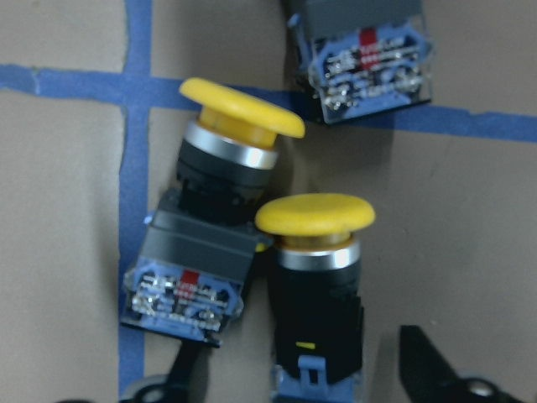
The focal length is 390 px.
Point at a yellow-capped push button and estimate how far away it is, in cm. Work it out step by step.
Location: (239, 117)
Edge pixels: (231, 139), (248, 95)
Apparent size = √((248 - 231)² + (139 - 95)²) = 47 px
True size ≈ 1.5 cm
Distance = focal length · true size / apparent size = 390 · 1.5 / 47 = 12.4 cm
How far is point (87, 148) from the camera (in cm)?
15.6
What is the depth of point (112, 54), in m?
0.149
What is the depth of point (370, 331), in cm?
17.3
